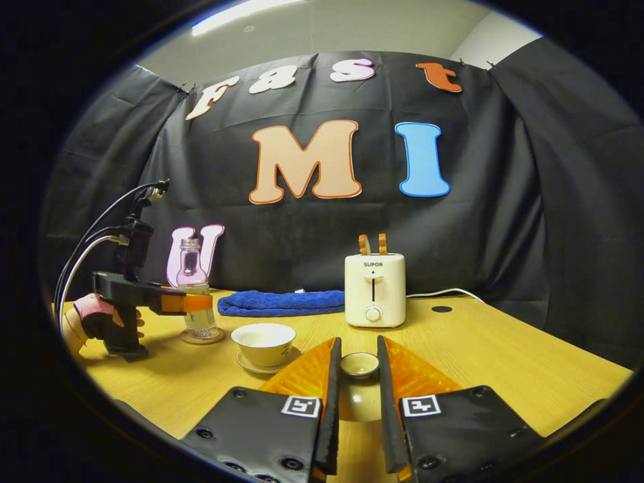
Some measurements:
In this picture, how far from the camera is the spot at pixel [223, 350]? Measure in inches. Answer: The depth of the spot at pixel [223, 350] is 11.7in.
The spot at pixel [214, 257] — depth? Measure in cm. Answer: From where the picture was taken, the spot at pixel [214, 257] is about 79.8cm away.
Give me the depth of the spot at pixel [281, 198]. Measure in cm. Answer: From the lens, the spot at pixel [281, 198] is about 72.0cm away.
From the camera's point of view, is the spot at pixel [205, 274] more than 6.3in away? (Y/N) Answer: Y
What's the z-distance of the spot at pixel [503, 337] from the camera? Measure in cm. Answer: The range from the camera to the spot at pixel [503, 337] is 23.4cm.
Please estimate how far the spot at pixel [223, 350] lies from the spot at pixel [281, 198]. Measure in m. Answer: The 3D distance between the spot at pixel [223, 350] and the spot at pixel [281, 198] comes to 0.563m.
